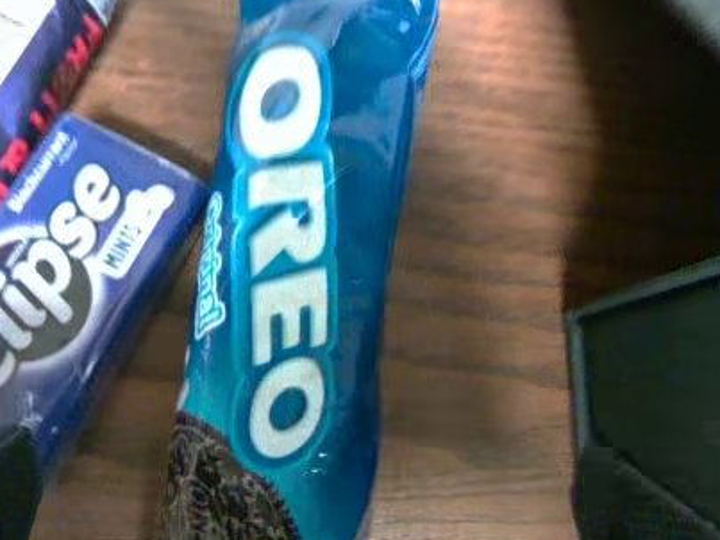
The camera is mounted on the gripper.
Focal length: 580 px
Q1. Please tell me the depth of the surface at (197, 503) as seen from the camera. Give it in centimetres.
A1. ~9.8 cm

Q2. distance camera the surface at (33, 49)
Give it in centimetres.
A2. ~12.4 cm

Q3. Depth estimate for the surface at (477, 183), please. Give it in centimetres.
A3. ~16.6 cm

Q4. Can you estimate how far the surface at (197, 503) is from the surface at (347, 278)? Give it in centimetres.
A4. ~4.7 cm

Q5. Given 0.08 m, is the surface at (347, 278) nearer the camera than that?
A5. no

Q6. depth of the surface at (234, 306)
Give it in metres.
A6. ~0.105 m

